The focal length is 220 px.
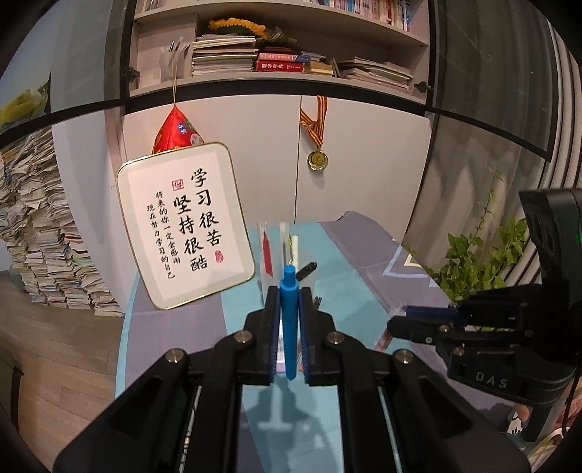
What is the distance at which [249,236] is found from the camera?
0.498 m

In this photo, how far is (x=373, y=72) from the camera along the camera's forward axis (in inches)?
24.87

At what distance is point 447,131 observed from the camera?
0.670 meters

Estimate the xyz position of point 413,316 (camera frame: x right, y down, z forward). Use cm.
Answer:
(9.7, 6.4, 15.2)

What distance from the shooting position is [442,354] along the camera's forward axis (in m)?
0.102

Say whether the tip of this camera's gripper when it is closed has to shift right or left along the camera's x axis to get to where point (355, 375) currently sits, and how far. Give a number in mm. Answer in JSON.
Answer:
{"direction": "right", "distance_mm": 20}

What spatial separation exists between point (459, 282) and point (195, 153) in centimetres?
73.3

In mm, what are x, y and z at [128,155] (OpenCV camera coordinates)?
(-476, -238, 488)

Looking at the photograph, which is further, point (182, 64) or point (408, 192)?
point (408, 192)

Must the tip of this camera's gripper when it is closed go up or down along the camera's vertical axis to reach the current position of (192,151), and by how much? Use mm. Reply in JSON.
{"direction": "up", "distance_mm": 171}

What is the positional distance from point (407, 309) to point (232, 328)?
24.6cm

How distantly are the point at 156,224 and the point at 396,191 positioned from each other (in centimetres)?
82.5

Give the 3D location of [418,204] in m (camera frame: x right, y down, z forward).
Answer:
(0.584, -0.153, 0.909)

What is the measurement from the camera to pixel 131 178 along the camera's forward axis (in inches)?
10.40

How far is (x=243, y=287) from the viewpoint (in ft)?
1.228

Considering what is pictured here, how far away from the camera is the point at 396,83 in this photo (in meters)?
0.661

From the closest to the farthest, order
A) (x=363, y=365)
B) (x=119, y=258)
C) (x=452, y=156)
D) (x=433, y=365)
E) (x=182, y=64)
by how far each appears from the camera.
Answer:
(x=363, y=365) < (x=433, y=365) < (x=182, y=64) < (x=119, y=258) < (x=452, y=156)

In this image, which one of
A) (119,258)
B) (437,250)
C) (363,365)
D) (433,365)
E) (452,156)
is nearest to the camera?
(363,365)

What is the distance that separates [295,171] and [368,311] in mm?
476

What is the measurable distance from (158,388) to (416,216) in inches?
43.03

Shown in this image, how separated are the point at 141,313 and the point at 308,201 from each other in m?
0.594

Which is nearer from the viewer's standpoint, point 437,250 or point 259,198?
point 259,198

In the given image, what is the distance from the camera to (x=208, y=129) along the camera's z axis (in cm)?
52.5

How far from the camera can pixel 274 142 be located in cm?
59.8

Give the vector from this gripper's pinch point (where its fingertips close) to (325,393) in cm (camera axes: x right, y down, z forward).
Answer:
(4.1, 16.0, 9.7)

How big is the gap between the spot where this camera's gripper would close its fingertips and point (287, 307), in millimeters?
14

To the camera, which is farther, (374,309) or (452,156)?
(452,156)
